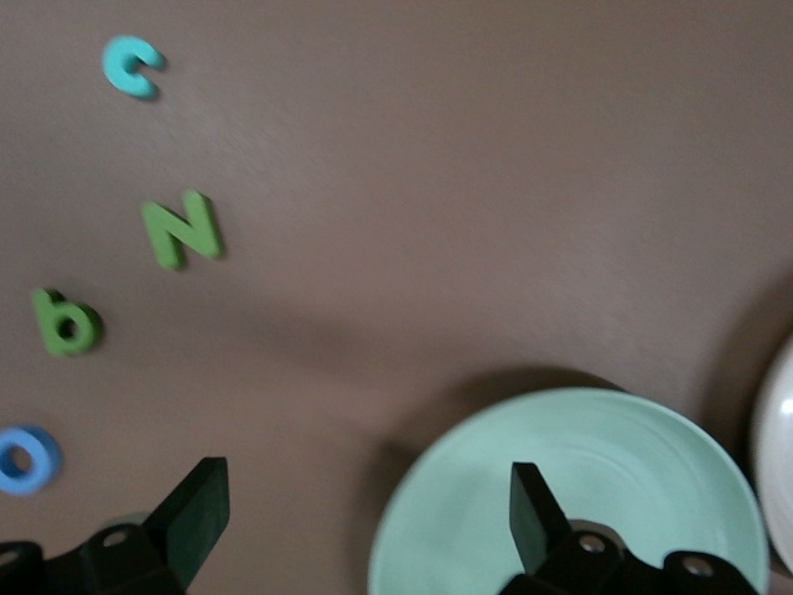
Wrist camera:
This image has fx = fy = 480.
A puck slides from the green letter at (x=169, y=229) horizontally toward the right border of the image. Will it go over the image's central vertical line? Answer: yes
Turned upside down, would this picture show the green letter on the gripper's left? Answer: no
